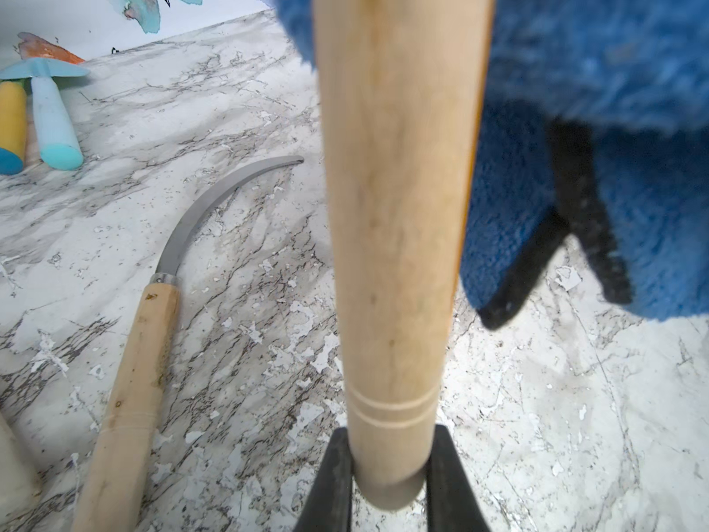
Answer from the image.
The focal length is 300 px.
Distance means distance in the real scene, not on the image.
From the spot at (271,462), how far is the spot at (102,262)? A rough figure will do.
About 0.19 m.

Between the spot at (242,140) and the spot at (656,382), what's closest to the camera?
The spot at (656,382) is the nearer one.

Depth reading at the spot at (271,462)? A rough figure will do.
I'd estimate 0.17 m.

what is distance of the spot at (573,452) to the camera
A rough figure will do.
Depth: 0.17 m.

Please tell me the depth of the spot at (102,262) as seen from the camera. A rough figure will do.
The depth is 0.24 m.

